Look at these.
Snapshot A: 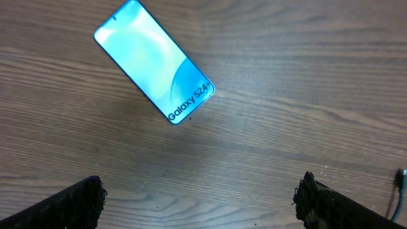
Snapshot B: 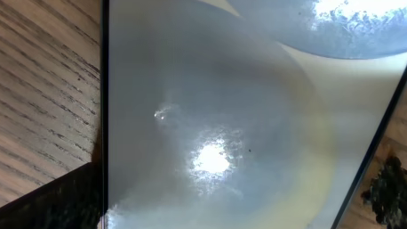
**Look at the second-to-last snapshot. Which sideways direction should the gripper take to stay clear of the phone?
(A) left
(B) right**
B

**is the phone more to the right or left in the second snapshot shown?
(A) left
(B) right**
B

